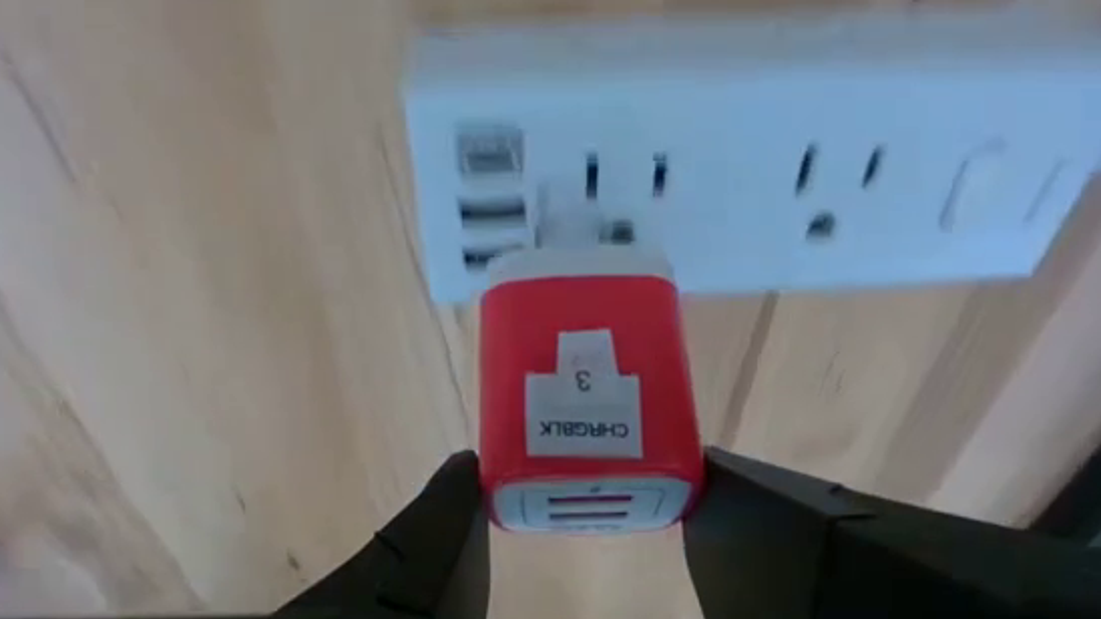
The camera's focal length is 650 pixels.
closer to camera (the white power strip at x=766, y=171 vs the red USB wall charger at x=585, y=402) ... red USB wall charger
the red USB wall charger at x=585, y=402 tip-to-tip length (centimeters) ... 4.2
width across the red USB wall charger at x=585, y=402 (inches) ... 1.2
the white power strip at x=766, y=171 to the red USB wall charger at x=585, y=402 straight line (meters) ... 0.067
